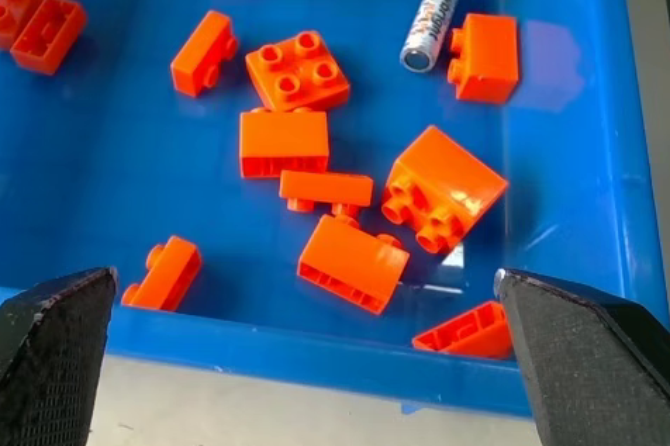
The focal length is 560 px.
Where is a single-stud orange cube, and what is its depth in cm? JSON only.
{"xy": [359, 266], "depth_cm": 17.0}
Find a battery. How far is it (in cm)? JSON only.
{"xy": [421, 48], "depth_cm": 20.3}
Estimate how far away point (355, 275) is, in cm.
17.0
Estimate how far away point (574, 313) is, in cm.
7.8
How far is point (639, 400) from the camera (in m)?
0.064
